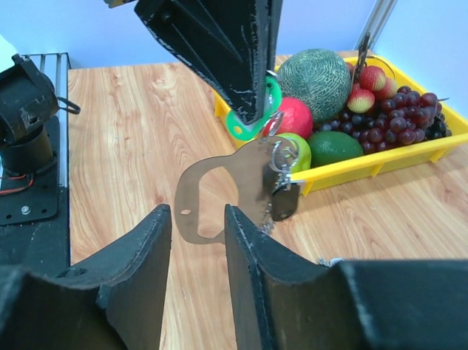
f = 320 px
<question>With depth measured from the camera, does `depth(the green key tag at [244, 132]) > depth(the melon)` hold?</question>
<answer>No.</answer>
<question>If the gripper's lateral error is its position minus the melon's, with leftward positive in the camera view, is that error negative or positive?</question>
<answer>Positive.</answer>
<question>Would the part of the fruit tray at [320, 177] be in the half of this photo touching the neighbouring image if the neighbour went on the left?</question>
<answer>No.</answer>
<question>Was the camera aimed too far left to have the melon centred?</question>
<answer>Yes.</answer>
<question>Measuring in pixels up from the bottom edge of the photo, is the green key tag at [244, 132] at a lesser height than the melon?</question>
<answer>Yes.</answer>
